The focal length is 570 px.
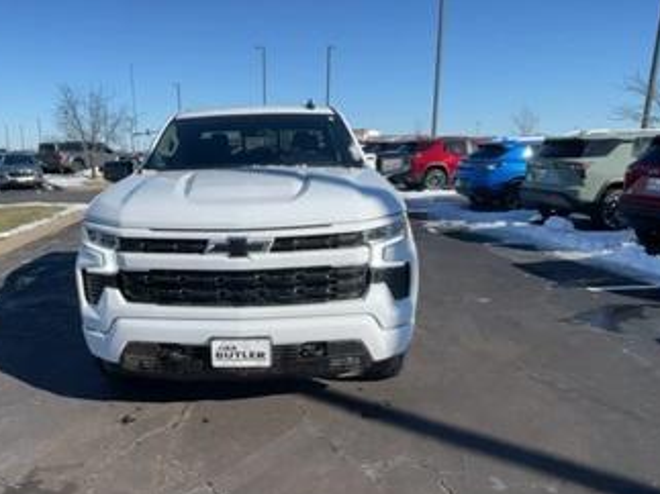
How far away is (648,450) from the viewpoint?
10.3 ft

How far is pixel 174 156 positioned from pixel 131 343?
2075 mm

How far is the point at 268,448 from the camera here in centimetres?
296

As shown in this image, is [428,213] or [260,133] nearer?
[260,133]

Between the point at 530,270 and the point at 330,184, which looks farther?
the point at 530,270

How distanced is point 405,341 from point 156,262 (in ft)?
4.50

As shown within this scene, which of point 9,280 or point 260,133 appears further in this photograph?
point 9,280

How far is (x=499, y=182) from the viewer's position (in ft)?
48.7

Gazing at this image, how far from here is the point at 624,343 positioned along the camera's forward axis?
16.2 ft

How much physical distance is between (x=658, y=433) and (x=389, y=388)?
1.50 meters

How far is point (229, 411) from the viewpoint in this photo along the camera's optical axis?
10.9 feet

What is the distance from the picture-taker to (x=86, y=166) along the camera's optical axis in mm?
38630

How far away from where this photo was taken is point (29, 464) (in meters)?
2.72

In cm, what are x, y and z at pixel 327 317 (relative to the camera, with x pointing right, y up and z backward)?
(-2, -36, -283)

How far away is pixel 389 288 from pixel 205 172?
1641mm

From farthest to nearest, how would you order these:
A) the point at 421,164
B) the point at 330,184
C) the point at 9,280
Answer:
1. the point at 421,164
2. the point at 9,280
3. the point at 330,184

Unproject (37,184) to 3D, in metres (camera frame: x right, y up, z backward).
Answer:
(-13.00, 2.77, -24.08)

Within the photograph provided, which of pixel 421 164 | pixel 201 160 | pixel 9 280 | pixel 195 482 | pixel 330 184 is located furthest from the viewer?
pixel 421 164

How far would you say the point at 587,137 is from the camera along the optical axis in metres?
11.2

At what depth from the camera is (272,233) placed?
2831 millimetres

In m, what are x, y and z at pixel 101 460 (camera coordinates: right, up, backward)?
(-1.20, -1.12, -2.77)

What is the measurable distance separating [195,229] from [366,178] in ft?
4.68

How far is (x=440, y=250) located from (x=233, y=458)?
699 cm
